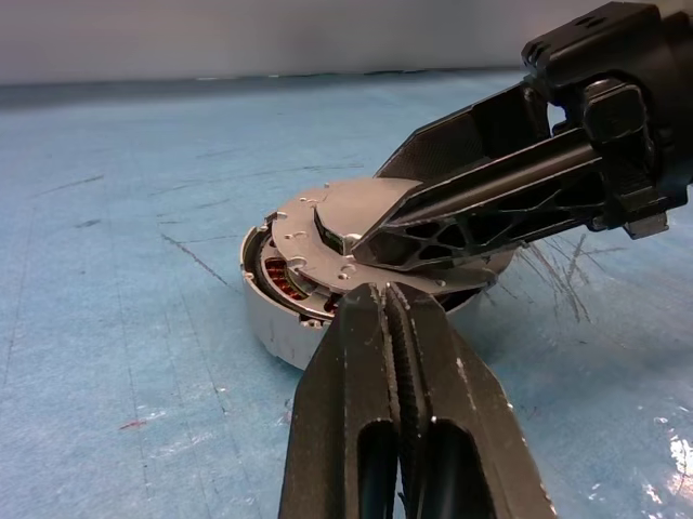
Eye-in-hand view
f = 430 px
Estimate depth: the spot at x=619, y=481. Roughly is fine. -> around 13 cm
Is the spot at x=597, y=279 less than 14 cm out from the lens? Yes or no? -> no
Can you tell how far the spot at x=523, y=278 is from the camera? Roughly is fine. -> around 21 cm
